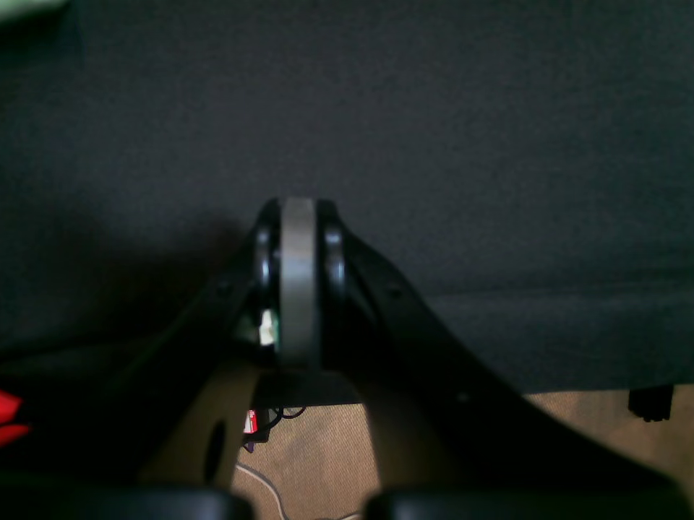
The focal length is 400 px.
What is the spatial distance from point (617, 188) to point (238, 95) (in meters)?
0.181

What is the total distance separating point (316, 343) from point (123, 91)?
0.149 m

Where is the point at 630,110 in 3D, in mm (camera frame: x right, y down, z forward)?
(129, -68, 194)

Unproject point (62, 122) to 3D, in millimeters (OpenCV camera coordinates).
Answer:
(-126, -61, 163)

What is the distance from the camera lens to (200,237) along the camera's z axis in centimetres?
18.0

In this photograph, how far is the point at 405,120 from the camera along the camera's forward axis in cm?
18.2

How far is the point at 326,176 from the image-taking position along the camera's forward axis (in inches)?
7.16

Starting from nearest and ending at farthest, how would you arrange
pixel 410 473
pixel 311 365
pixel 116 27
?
pixel 410 473, pixel 311 365, pixel 116 27

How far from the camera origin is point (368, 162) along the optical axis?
0.601ft

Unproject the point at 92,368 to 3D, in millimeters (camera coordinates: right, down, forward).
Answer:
(-126, 54, 184)

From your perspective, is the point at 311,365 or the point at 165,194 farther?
the point at 165,194

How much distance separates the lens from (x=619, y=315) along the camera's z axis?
212 mm

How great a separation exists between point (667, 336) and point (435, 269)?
0.127m

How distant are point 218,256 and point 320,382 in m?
0.080

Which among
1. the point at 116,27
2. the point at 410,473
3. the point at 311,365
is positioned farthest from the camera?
the point at 116,27

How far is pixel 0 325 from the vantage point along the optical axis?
0.175 m

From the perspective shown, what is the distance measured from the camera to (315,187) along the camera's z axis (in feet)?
0.597

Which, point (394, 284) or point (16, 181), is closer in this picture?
point (394, 284)

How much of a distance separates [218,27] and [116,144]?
6.9cm

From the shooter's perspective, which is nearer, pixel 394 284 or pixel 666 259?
pixel 394 284

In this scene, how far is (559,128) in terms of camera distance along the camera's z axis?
19.1 cm

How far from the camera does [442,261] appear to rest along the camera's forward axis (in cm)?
19.6

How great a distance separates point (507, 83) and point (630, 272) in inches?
4.37
